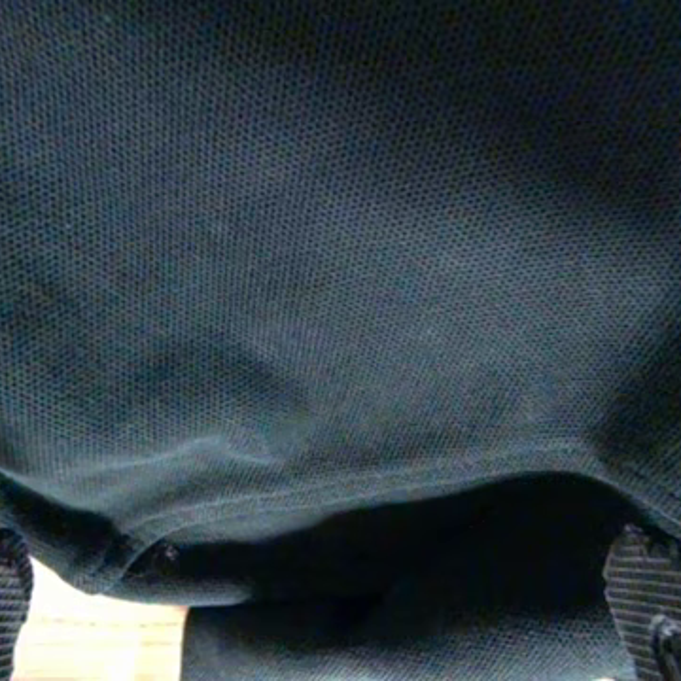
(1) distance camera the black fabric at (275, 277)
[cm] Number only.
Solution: 9
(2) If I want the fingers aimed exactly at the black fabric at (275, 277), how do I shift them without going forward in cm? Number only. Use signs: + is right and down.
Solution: -1, -4
